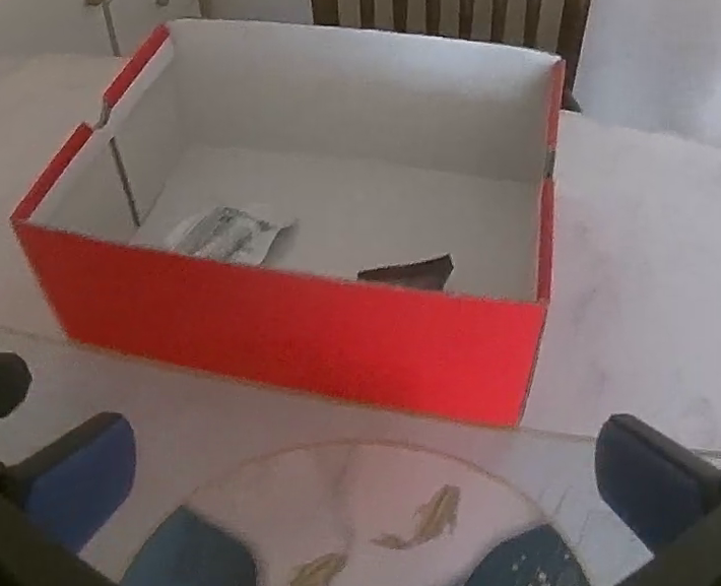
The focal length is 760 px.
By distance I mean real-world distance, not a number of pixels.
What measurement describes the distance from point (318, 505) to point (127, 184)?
0.246m

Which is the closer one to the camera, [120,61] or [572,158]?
[572,158]

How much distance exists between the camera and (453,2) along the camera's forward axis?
44.58 inches

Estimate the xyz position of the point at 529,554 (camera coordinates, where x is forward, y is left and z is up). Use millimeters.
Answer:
(357, -84, -131)

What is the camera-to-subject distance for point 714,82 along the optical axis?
1173mm

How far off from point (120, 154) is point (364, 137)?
0.564 feet

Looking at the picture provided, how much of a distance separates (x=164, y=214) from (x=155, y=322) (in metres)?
0.141

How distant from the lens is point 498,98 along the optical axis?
47.8cm

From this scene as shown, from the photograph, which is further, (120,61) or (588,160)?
(120,61)

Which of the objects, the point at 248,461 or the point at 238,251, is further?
the point at 238,251

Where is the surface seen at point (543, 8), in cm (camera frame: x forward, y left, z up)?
(110.7, -28.8, 44.5)

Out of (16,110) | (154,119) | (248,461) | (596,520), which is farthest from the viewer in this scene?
(16,110)

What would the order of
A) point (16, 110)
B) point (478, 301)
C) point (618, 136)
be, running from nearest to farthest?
point (478, 301) < point (618, 136) < point (16, 110)

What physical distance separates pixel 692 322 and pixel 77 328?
0.378 metres

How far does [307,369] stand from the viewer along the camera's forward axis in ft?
1.310

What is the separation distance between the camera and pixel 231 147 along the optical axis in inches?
22.13

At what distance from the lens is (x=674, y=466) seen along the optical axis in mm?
101

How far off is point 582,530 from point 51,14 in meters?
0.847

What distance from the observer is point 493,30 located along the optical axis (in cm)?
115.0

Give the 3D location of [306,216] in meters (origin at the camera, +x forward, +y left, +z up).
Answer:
(0.512, 0.037, 0.052)

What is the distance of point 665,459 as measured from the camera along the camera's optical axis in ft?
0.341

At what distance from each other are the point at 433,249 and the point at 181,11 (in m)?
0.912

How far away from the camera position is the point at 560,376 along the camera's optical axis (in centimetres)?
42.4
